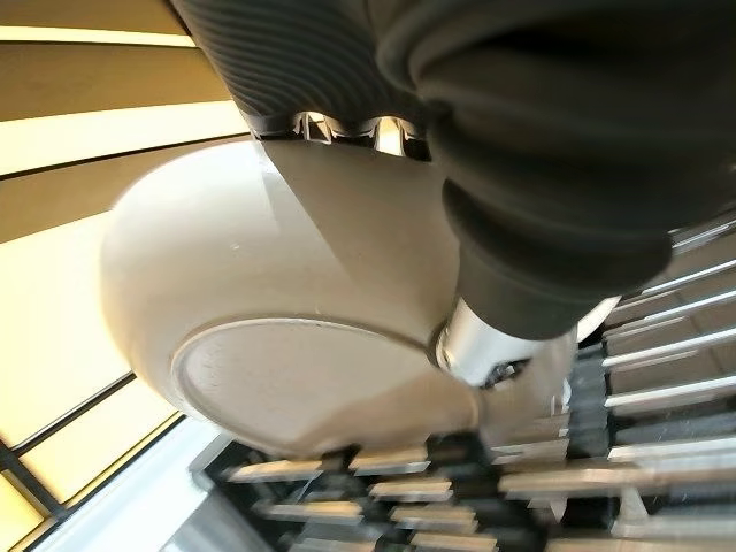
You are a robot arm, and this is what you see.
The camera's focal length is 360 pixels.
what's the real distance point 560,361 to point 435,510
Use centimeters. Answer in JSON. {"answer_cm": 9.6}
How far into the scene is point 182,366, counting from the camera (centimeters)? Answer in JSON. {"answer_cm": 13.5}
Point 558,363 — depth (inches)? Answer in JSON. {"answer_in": 4.7}
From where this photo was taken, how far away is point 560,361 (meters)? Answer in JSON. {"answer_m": 0.118}
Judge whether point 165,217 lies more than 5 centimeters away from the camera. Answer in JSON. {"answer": true}
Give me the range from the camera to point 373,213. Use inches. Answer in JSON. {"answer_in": 4.1}
